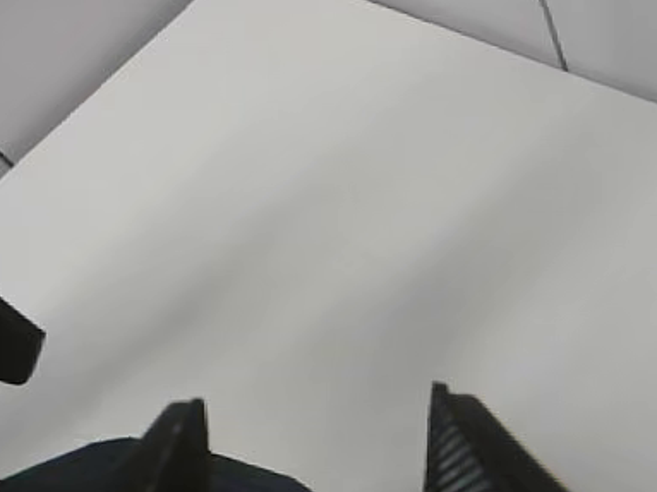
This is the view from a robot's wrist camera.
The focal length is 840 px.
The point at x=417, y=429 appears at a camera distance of 41.6 centimetres.
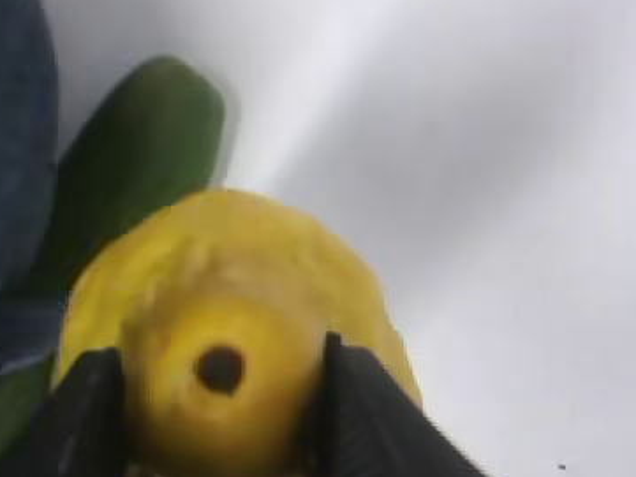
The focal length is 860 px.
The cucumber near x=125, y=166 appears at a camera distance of 26.3 centimetres.
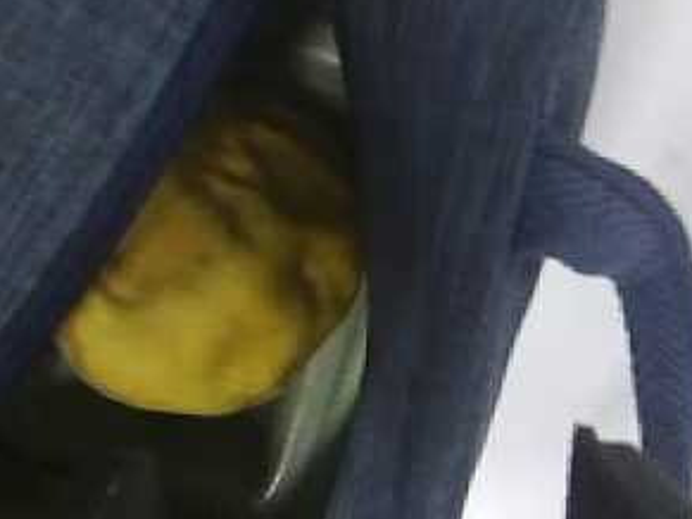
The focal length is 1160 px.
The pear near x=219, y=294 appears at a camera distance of 21.3 centimetres.
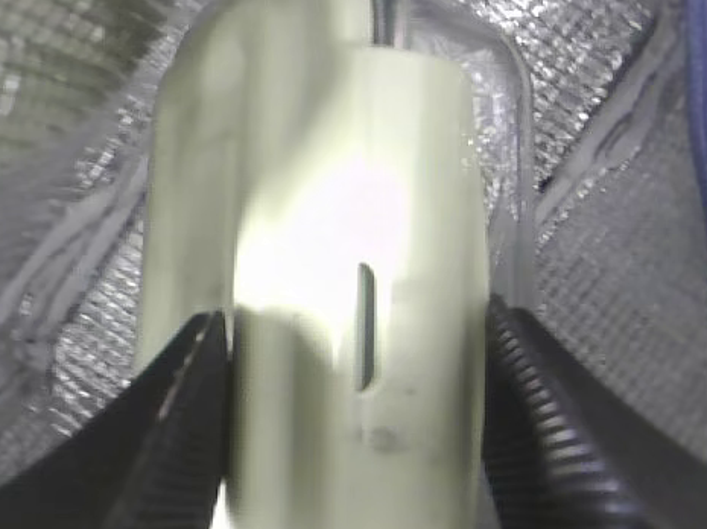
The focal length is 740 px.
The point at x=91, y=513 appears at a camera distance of 6.9 centimetres.
